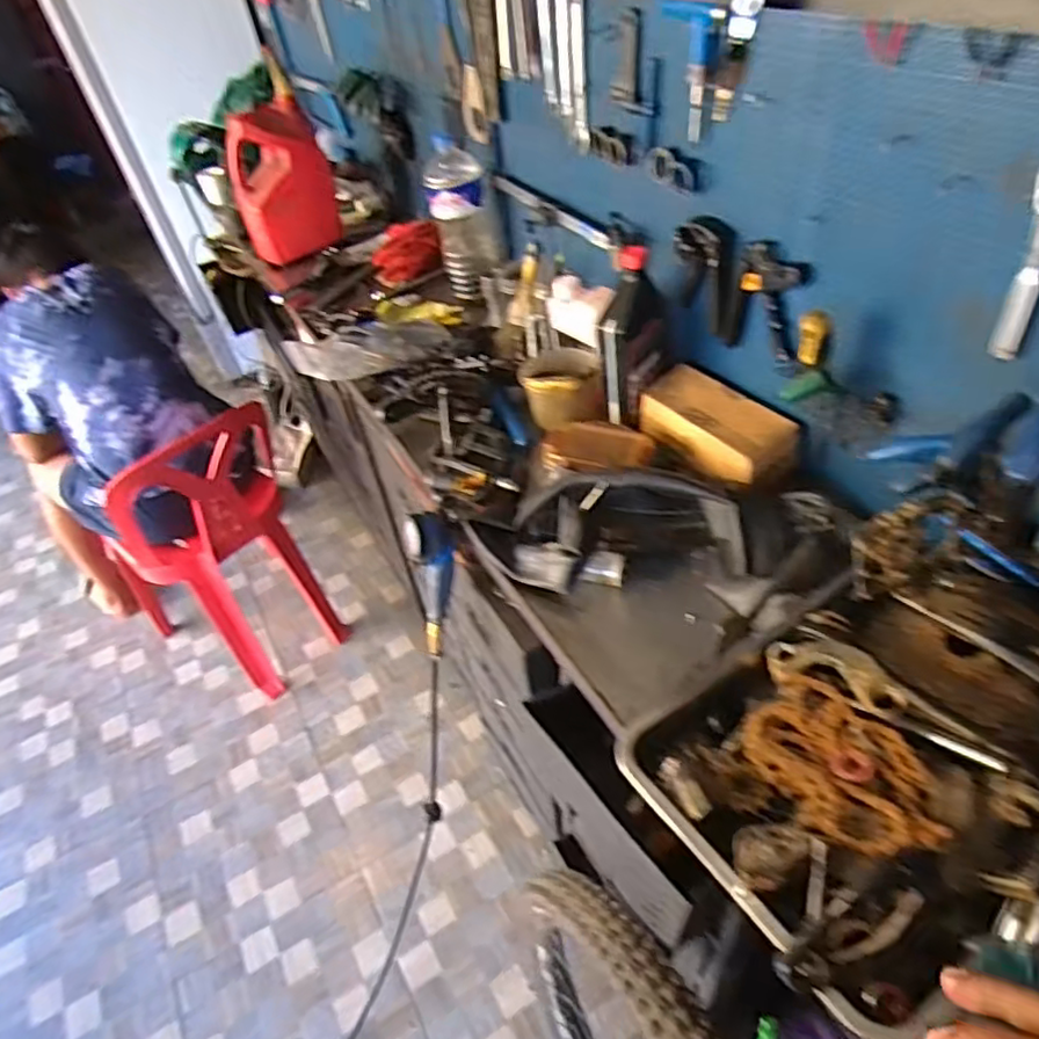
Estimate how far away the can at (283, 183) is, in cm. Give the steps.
Opposite edges: (262, 104), (312, 255)
True span ≈ 35.6 cm
Apparent span = √((312 - 262)² + (255 - 104)²) = 159 px
Focal length ≈ 720 px
Distance = focal length · true span / apparent span = 720 · 35.6 / 159 = 161.2 cm
